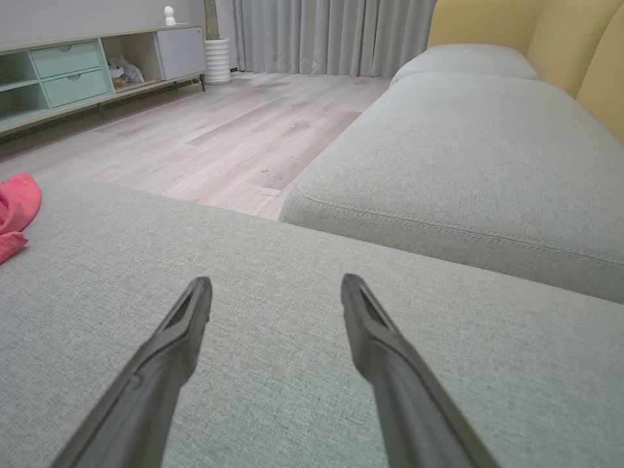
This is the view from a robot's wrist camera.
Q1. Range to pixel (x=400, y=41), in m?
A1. Its depth is about 3.147 meters.

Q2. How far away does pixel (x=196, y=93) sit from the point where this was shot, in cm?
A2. That's 274.9 centimeters.

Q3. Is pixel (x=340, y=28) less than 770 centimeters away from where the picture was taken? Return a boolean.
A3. true

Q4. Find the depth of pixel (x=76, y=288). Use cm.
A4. About 23.4 centimeters from the camera.

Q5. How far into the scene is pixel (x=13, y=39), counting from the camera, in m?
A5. Somewhere near 1.661 meters.

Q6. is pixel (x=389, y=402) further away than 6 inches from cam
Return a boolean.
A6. false

